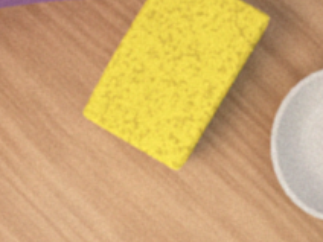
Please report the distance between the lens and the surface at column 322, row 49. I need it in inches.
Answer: 8.4 inches
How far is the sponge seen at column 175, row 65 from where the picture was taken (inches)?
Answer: 7.9 inches
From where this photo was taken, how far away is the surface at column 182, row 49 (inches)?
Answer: 7.8 inches
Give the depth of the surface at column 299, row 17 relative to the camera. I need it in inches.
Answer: 8.5 inches
